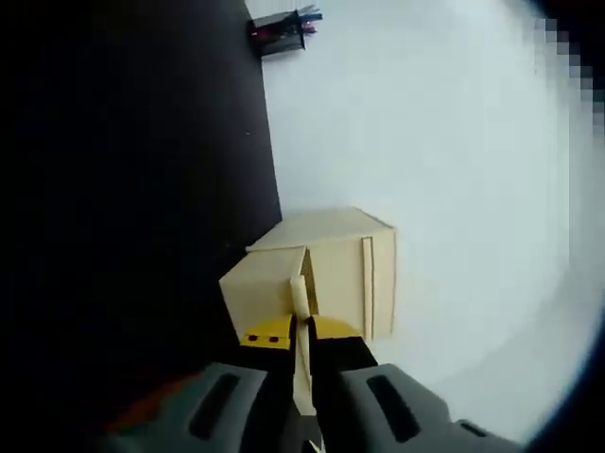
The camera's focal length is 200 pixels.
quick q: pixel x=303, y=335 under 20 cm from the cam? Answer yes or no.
Yes
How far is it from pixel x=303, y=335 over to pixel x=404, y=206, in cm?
About 32.2 cm
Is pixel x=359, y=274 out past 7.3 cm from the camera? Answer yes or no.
Yes
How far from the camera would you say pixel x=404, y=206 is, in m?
About 0.351 m
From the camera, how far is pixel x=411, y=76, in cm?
About 29.1 cm
